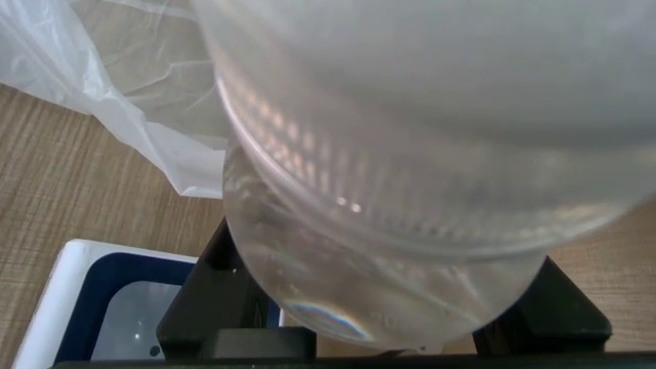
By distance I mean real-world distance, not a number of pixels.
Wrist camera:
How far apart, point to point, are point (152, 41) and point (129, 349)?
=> About 0.212 m.
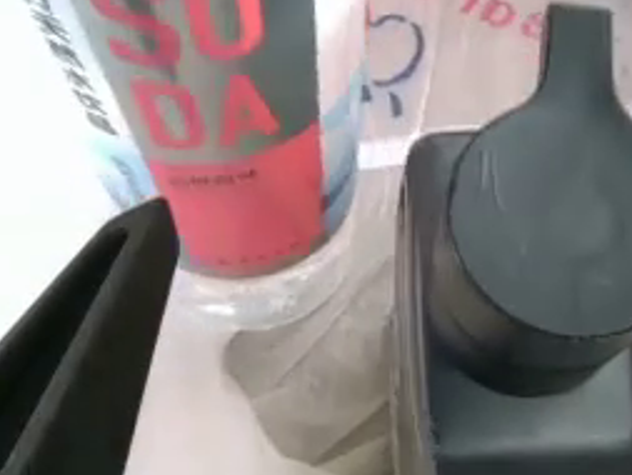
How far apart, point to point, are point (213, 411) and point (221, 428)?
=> About 0.005 m.
